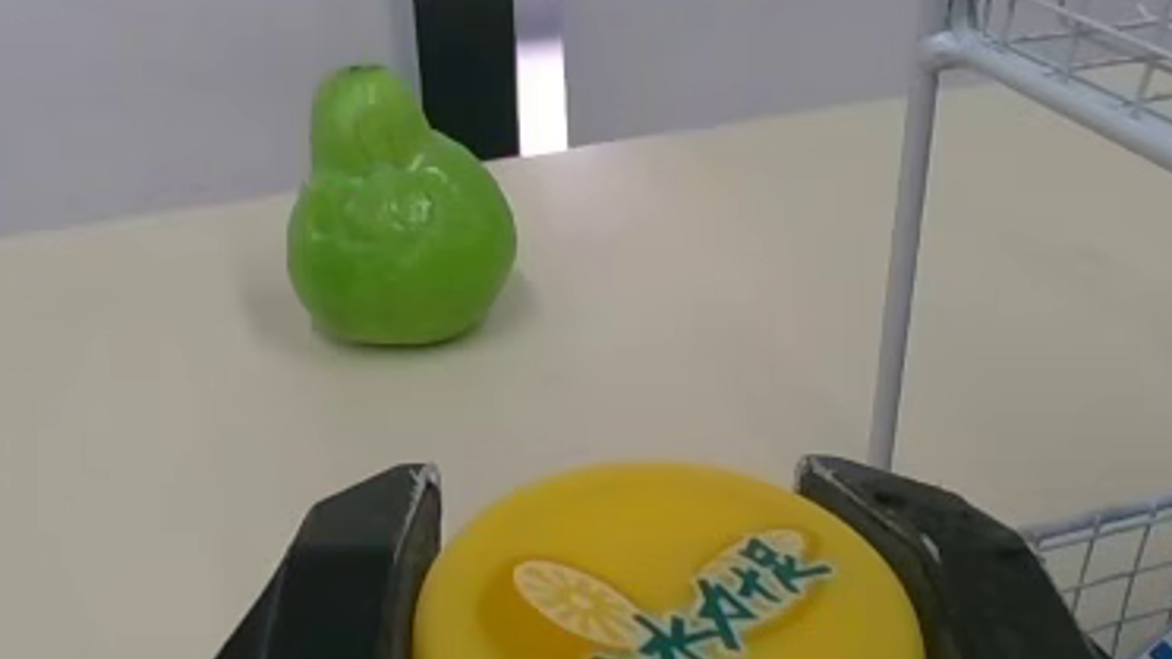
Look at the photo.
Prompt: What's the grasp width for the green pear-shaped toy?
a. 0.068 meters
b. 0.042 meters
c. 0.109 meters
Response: a

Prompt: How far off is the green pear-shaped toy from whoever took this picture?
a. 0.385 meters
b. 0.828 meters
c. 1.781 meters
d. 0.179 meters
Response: a

